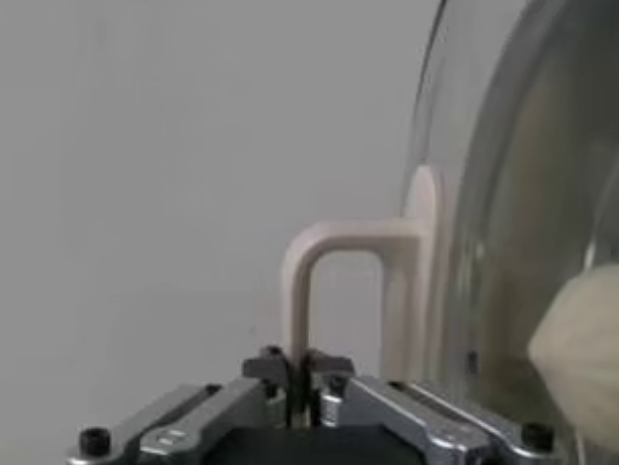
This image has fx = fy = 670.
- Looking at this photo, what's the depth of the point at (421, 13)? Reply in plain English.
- The point at (421, 13) lies at roughly 0.498 m from the camera.
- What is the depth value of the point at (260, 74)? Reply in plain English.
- Looking through the camera, the point at (260, 74) is about 0.499 m away.
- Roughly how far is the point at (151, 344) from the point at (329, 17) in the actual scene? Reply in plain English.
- The distance from the point at (151, 344) to the point at (329, 17) is 0.288 m.
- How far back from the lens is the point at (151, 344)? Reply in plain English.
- The estimated depth of the point at (151, 344) from the camera is 0.525 m.
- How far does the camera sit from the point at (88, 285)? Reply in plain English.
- The point at (88, 285) is at a depth of 0.513 m.
